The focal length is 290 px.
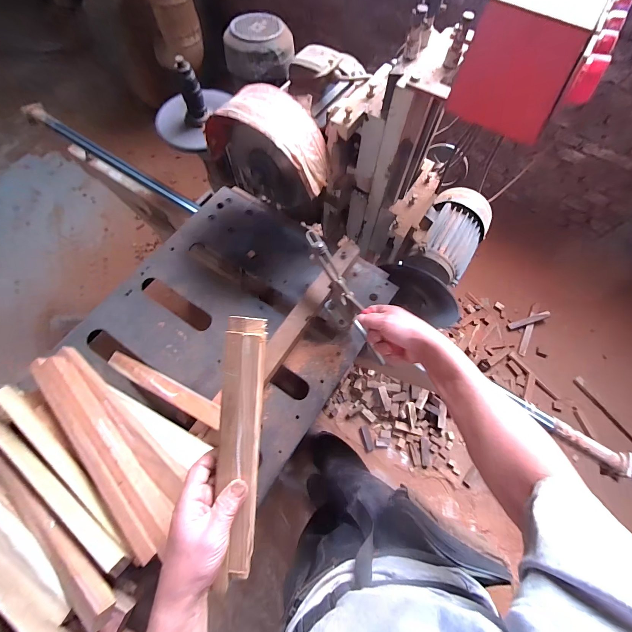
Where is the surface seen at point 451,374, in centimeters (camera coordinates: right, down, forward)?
(18.4, 7.8, 39.1)

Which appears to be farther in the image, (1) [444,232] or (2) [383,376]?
(2) [383,376]

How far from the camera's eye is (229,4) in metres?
1.72

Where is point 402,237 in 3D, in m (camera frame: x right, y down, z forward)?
(0.207, -0.189, 0.688)

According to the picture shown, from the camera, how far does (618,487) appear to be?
1221mm

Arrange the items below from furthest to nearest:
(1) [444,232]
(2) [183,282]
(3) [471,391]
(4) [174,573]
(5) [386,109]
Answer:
(1) [444,232] > (2) [183,282] > (5) [386,109] > (3) [471,391] > (4) [174,573]

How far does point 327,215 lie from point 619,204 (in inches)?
62.62

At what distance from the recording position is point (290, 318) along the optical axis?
22.86 inches

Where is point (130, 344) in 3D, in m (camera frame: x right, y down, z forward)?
(-0.363, 0.054, 0.585)

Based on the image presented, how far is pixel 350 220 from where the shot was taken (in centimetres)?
82.9

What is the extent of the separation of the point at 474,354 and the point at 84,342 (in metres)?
1.38

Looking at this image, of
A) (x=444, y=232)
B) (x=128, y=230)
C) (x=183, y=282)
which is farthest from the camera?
(x=128, y=230)

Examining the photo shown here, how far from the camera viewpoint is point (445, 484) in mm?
1206

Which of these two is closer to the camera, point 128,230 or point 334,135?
point 334,135

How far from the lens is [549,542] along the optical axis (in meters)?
0.24

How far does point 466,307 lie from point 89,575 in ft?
5.12

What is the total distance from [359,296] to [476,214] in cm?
38.7

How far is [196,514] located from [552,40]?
26.32 inches

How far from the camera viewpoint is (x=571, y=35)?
12.40 inches

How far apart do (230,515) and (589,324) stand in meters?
1.89

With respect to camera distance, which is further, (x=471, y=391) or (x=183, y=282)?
(x=183, y=282)

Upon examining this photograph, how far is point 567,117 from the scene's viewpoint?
1.22 meters

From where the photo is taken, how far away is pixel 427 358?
41.6cm
